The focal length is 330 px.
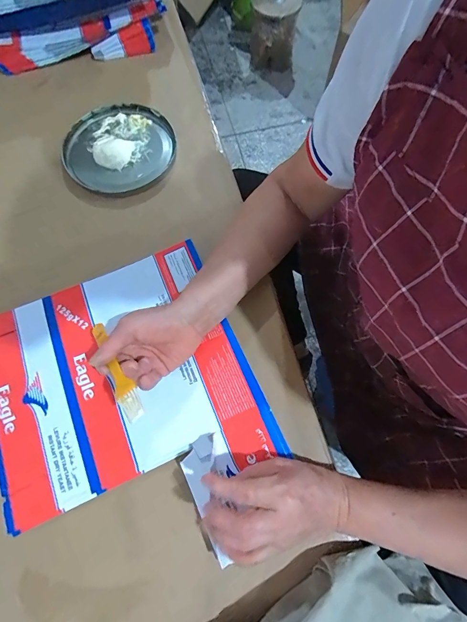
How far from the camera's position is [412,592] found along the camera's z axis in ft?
1.068

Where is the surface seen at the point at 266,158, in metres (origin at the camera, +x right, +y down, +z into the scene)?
(0.146, -0.674, 1.441)

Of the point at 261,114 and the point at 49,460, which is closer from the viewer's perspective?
the point at 49,460

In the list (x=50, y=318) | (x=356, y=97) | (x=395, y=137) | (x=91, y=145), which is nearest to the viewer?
(x=395, y=137)

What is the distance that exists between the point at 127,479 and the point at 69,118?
2.070 ft

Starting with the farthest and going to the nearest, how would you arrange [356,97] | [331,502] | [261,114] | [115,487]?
1. [261,114]
2. [115,487]
3. [331,502]
4. [356,97]

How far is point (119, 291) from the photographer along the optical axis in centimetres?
41.8

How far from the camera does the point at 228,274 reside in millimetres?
366

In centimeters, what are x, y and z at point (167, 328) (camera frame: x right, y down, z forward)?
(-6.8, 1.8, 33.7)

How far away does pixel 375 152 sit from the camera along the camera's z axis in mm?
226

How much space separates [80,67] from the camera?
577 millimetres

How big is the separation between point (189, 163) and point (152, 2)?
1.054ft

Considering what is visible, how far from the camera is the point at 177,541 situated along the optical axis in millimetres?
338

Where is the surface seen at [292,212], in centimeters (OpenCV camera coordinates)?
(6.9, -11.6, 38.2)

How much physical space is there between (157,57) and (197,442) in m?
0.647

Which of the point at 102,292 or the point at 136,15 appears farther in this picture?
the point at 136,15

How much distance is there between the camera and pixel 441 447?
1.252 ft

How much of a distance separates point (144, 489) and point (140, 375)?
0.418 feet

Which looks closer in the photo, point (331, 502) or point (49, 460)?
point (331, 502)

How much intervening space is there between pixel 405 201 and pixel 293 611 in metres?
0.360

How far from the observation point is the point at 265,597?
32.0cm

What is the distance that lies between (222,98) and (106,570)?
1.775 m

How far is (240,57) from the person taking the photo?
5.447 ft
